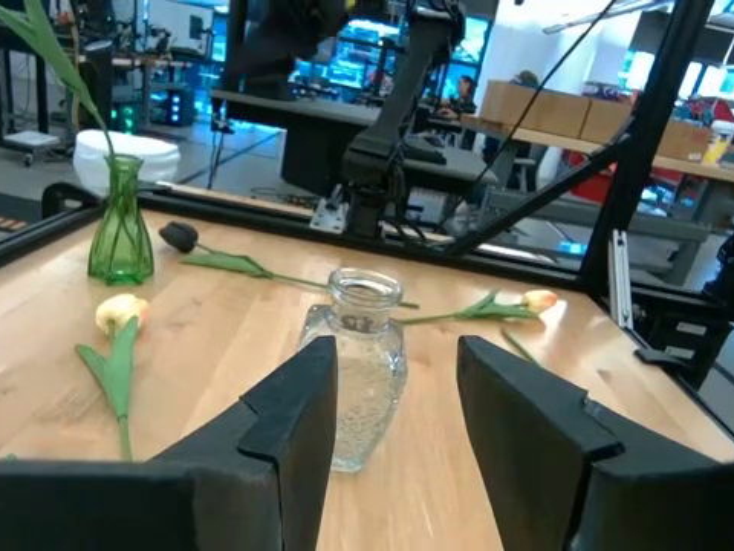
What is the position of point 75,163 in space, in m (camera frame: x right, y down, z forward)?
(-1.359, -0.524, 2.262)

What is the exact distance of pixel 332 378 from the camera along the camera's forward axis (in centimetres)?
9.0

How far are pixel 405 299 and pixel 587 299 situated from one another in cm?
31.6

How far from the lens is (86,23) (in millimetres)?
3946

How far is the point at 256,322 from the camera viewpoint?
48.9 centimetres

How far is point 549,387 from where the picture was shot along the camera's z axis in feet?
0.257

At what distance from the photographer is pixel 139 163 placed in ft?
1.613

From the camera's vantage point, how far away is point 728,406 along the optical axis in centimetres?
238.4

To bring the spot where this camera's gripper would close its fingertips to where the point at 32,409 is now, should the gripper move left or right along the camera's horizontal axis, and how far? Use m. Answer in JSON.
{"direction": "left", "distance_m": 0.229}

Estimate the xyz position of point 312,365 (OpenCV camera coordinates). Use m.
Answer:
(-0.010, 0.016, 0.088)

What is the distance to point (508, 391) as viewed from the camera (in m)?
0.079

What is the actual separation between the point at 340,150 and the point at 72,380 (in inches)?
40.86

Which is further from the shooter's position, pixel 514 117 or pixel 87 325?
pixel 514 117

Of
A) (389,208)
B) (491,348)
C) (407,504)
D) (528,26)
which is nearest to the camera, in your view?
(491,348)

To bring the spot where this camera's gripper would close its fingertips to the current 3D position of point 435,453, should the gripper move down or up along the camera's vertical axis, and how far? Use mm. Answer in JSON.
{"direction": "down", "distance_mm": 110}

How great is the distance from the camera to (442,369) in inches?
18.79

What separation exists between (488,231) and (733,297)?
40.9 centimetres

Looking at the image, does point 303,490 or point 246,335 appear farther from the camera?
point 246,335

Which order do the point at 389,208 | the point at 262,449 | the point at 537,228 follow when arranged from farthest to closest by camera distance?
the point at 537,228 → the point at 389,208 → the point at 262,449

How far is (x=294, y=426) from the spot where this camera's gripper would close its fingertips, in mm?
46

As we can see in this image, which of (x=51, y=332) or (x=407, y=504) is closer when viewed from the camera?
(x=407, y=504)

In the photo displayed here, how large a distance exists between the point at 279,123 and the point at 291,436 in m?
1.336

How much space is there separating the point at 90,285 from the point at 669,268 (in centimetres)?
299.9

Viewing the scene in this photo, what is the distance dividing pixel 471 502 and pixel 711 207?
2.983 metres

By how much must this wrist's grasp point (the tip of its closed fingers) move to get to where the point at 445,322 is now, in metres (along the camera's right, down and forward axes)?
(0.084, 0.034, 0.468)

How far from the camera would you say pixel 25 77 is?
14.044 ft

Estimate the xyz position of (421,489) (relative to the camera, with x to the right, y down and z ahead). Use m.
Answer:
(0.036, 0.141, 0.325)
